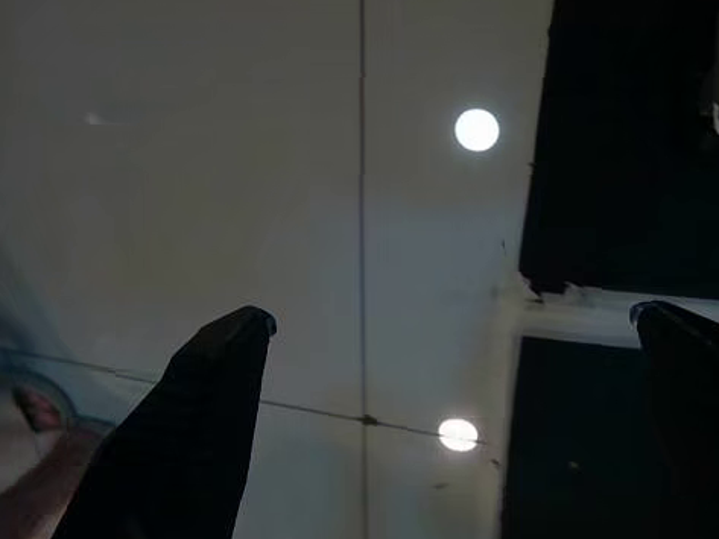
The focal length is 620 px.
1. Determine whether the spot at <107, 275> is positioned at a distance of less than 600 millimeters from the camera. (yes/no)
no
2. I need the actual distance from the spot at <367, 495> to the spot at <517, 198>, not the on-screen one.
approx. 500 millimeters
3. Taking depth into account, what's the distance between the spot at <338, 307> and the spot at <528, 76>?
approx. 355 millimeters
4. Could you estimate how much farther the spot at <338, 307> is from the camera than the spot at <534, 134>?
approx. 176 millimeters
5. If you stretched a string from the spot at <399, 444> straight to the spot at <107, 275>, how long would it be?
approx. 456 millimeters
